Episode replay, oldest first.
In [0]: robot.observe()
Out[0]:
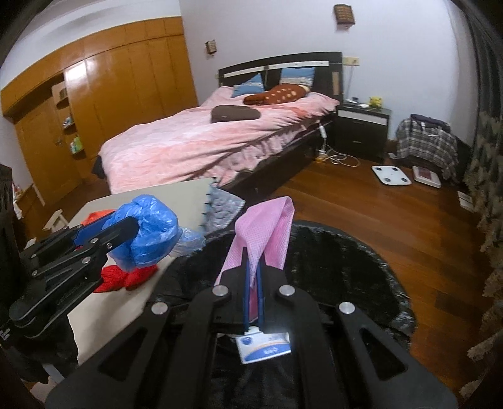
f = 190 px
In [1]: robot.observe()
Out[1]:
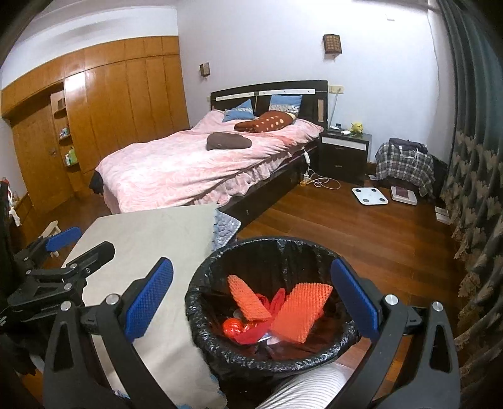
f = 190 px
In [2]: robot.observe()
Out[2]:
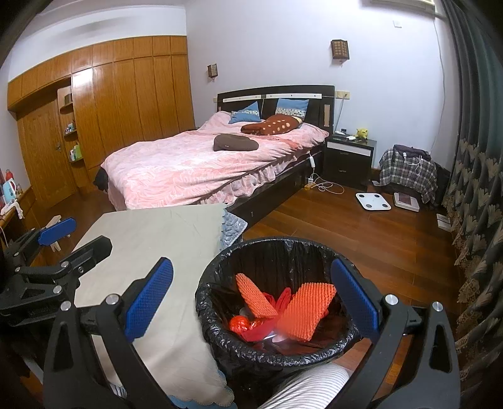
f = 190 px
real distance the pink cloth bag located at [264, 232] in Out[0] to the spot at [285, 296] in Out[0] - 57 mm.
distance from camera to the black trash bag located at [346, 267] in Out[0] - 272 mm.
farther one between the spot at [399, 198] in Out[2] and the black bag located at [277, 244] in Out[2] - The spot at [399, 198] in Out[2].
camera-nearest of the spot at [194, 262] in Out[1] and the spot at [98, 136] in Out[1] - The spot at [194, 262] in Out[1].
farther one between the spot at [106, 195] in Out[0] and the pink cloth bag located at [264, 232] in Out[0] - The spot at [106, 195] in Out[0].
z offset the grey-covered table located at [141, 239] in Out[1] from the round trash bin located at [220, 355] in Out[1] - 311 mm.
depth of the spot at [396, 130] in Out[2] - 1435 mm.
